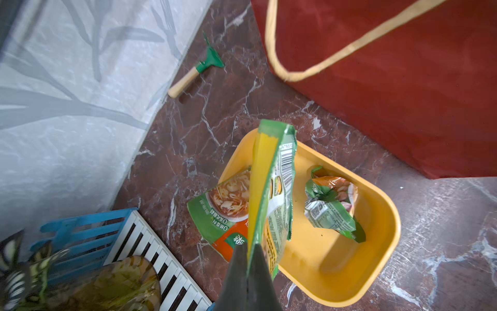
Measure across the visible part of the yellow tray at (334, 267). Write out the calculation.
Physical size ≈ 16.4 cm
Opposite edges: (295, 283), (357, 175)
Size in the image = √((357 − 295)² + (283 − 175)²) = 125 px
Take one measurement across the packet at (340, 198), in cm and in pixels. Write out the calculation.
Physical size ≈ 6.8 cm
Opposite edges: (329, 228), (347, 180)
Size in the image = √((347 − 329)² + (228 − 180)²) = 51 px
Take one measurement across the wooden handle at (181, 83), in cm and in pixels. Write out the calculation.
Physical size ≈ 8.8 cm
Opposite edges: (169, 96), (196, 69)
Size in the image = √((196 − 169)² + (96 − 69)²) = 38 px
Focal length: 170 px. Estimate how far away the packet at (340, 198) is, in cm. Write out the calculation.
Distance from the camera = focal length × physical size ÷ size in the image = 170 × 6.8 ÷ 51 = 22.7 cm
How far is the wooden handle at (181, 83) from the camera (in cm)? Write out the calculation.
Distance from the camera = focal length × physical size ÷ size in the image = 170 × 8.8 ÷ 38 = 39.4 cm
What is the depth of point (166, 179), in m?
0.42
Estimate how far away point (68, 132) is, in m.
0.36
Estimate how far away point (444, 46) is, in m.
0.10
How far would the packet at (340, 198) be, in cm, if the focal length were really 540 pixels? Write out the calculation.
Distance from the camera = focal length × physical size ÷ size in the image = 540 × 6.8 ÷ 51 = 72.0 cm
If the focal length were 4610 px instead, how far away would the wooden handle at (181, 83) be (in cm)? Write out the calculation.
Distance from the camera = focal length × physical size ÷ size in the image = 4610 × 8.8 ÷ 38 = 1067.6 cm
